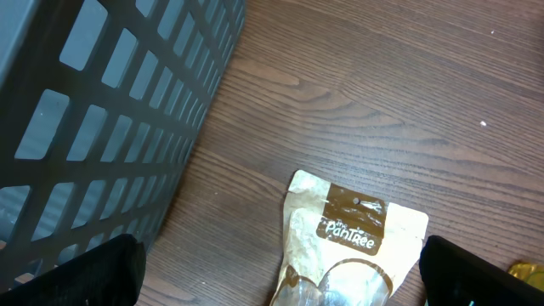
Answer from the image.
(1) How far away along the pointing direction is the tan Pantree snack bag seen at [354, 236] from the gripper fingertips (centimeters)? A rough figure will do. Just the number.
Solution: 16
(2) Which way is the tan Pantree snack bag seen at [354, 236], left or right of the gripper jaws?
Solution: right
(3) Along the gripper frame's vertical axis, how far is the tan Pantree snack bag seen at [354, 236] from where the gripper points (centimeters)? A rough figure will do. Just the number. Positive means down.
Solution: 14
